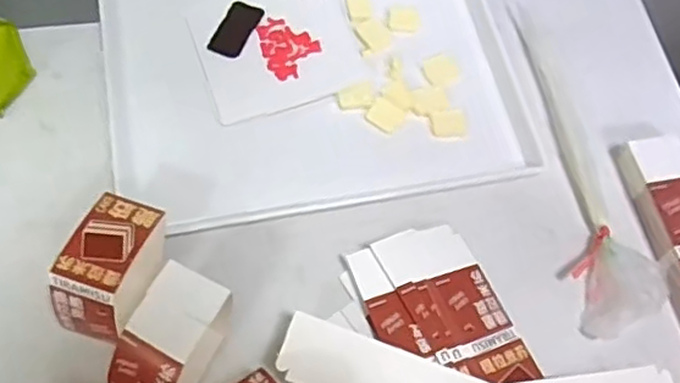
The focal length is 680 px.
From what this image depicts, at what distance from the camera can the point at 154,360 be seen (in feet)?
1.764

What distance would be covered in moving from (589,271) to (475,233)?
0.113 metres

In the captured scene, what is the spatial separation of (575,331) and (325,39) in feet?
1.307

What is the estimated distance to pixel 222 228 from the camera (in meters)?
0.658

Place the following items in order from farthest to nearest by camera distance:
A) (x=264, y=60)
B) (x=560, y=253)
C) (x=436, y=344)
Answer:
1. (x=264, y=60)
2. (x=560, y=253)
3. (x=436, y=344)

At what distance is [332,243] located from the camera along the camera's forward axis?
670 mm

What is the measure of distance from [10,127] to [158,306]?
0.973 feet

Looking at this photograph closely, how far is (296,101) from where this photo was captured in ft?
2.381

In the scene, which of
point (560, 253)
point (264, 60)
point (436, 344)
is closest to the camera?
point (436, 344)

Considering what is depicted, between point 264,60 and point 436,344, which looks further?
point 264,60

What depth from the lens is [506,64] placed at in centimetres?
75.4

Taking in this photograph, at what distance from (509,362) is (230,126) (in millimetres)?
359

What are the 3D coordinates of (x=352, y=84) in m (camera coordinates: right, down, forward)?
(0.012, -0.114, 0.737)

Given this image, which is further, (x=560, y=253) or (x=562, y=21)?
(x=562, y=21)

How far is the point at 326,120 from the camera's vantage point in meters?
0.720

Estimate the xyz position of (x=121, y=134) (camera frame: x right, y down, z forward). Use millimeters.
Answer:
(-224, -58, 688)

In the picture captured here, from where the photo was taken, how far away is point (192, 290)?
0.555 metres

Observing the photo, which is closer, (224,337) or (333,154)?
(224,337)

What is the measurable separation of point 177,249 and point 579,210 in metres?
0.403

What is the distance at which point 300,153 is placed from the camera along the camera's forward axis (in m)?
0.704

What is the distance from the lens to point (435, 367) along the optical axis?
0.588 meters

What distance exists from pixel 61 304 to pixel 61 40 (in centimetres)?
33.6

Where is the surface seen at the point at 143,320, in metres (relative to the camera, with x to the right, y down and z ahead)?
(-0.161, 0.105, 0.545)
